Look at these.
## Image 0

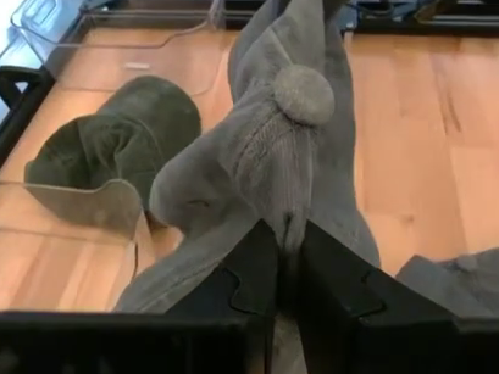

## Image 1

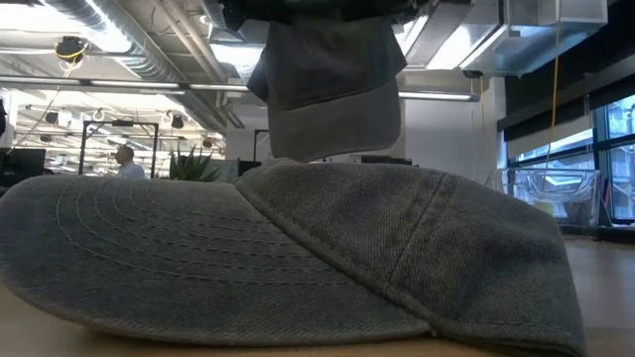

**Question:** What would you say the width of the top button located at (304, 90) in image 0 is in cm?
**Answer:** Approximately 2.1 centimetres.

